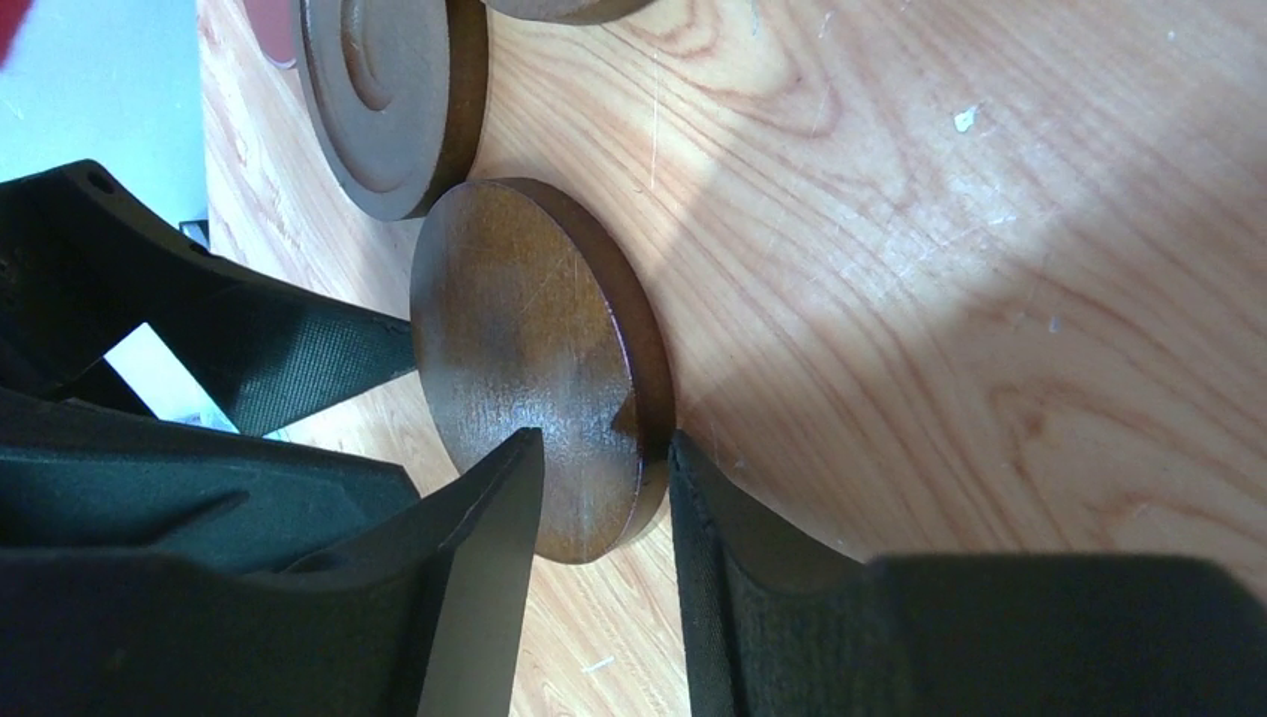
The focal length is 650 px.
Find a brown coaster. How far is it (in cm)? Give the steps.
Pixel: (538, 350)
Edge pixels: (488, 181), (600, 556)
Size in pixels = √((600 - 488)² + (556 - 181)²) = 391 px
True size ≈ 10.0 cm
Distance = focal length × true size / size in pixels = 650 × 10.0 / 391 = 16.6 cm
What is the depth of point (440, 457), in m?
0.26
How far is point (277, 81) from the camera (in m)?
0.28
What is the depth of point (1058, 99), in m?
0.08
